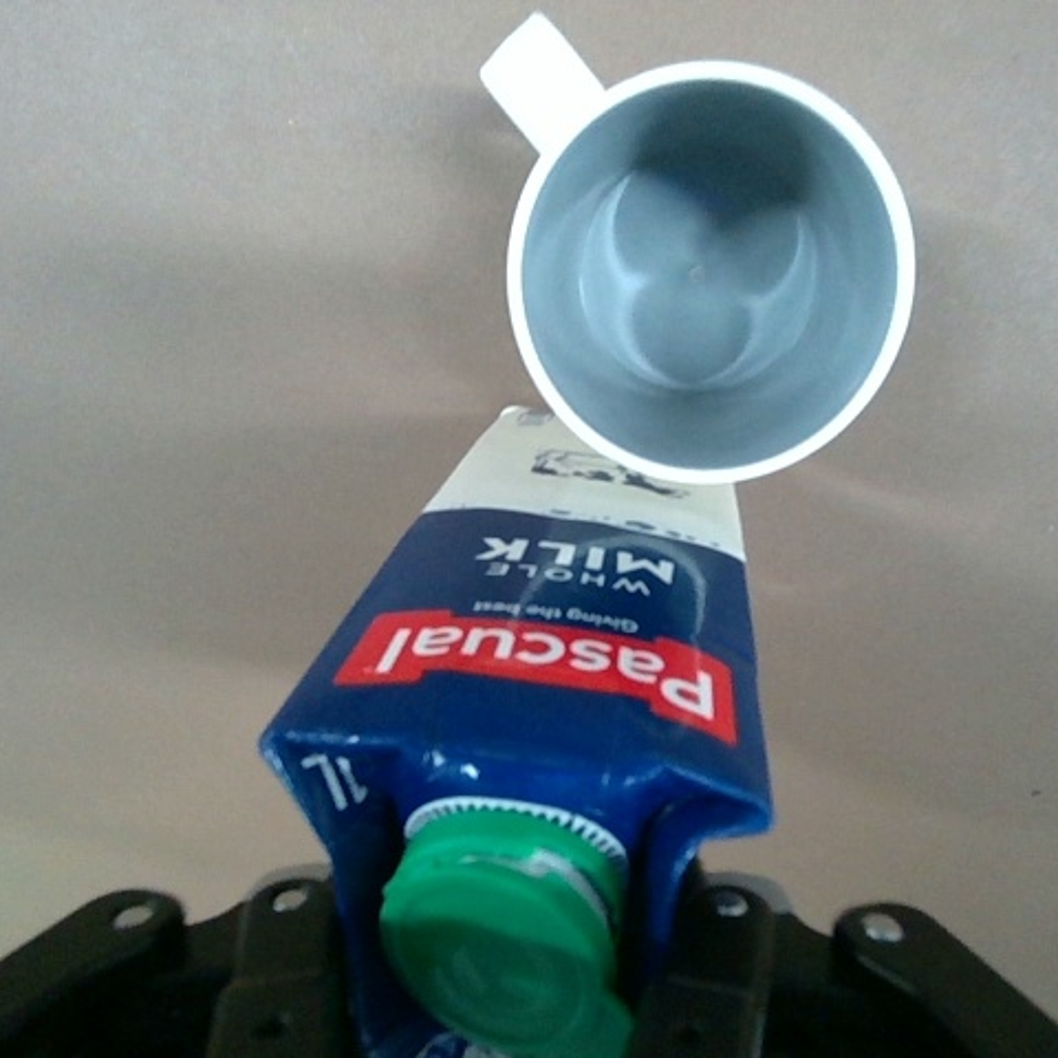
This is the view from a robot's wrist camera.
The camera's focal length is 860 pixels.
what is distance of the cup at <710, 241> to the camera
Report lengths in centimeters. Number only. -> 25.6
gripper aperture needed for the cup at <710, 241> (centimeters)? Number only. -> 7.8
